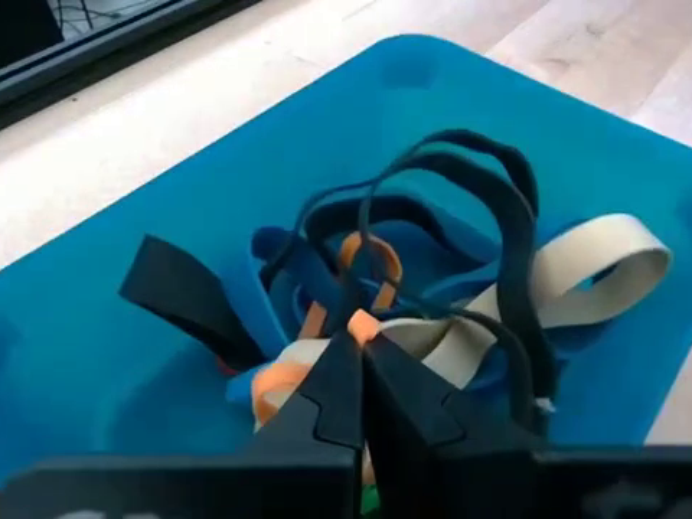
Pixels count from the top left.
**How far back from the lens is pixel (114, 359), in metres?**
0.159 m

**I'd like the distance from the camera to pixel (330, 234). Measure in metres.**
0.162 m

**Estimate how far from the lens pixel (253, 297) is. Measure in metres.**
0.143 m

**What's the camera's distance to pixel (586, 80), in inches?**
11.4 in

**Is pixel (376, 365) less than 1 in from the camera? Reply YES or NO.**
NO

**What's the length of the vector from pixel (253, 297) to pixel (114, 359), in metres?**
0.061 m

